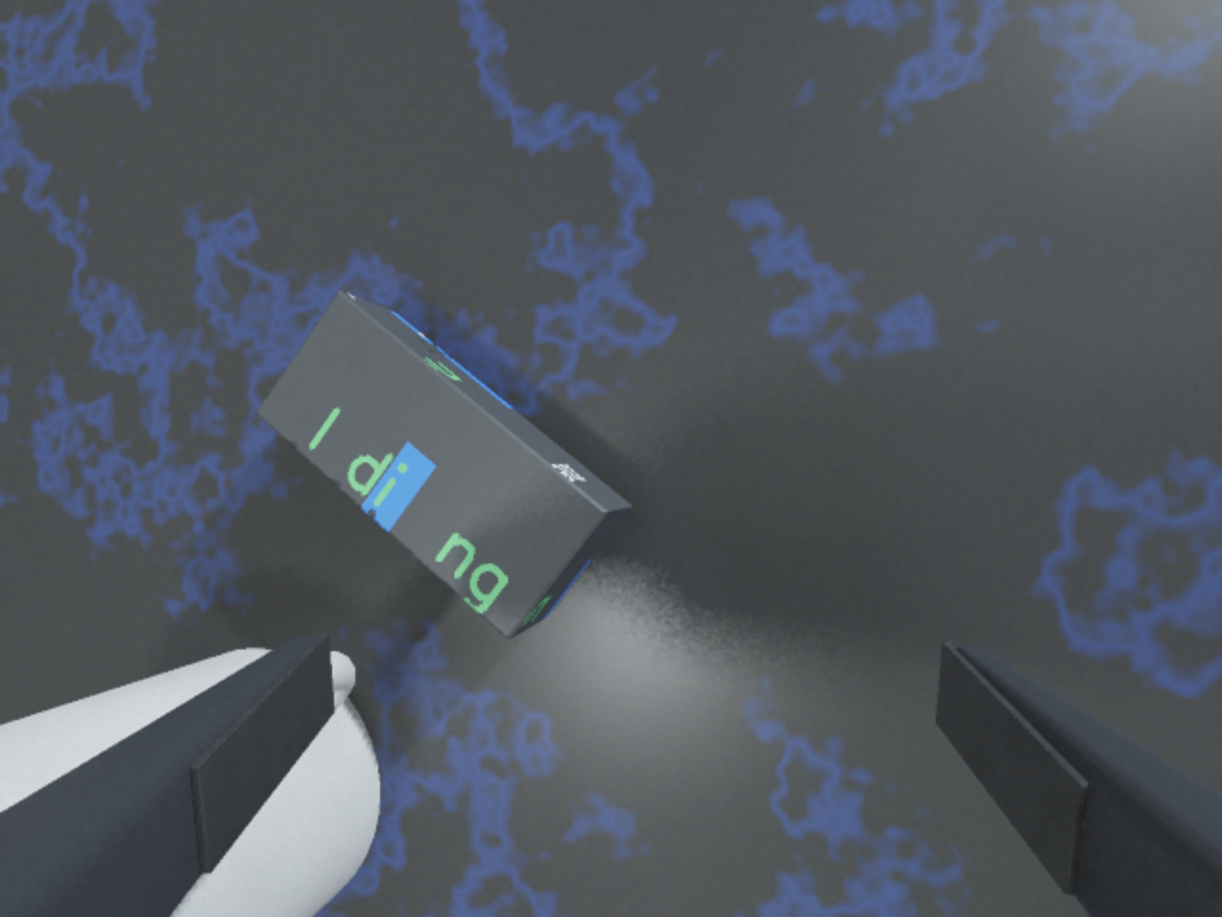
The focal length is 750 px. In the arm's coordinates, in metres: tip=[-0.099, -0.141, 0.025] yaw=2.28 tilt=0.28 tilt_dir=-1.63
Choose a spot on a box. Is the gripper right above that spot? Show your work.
Box: pixel (442, 463)
Going straight down, the gripper lands at: (685, 608)
Error right in the picture ≈ -0.056 m
Error up in the picture ≈ 0.038 m
Picture right, in the arm's axes = (cos(yaw), sin(yaw)) = (cos(2.28), sin(2.28)) = (-0.651, 0.759)
Picture up, in the arm's axes = (-sin(yaw), cos(yaw)) = (-0.759, -0.651)
Move = error right * picture right + error up * picture up = -0.056 * (-0.651, 0.759) + 0.038 * (-0.759, -0.651) = (0.008, -0.067) m
Goal = tip + move = (-0.099, -0.141) + (0.008, -0.067) = (-0.091, -0.208) m
Length of the move = sqrt(0.008^2 + (-0.067)^2) = 0.067 m
Lined up (within 0.02 m)? 0.067 >= 0.02, so no
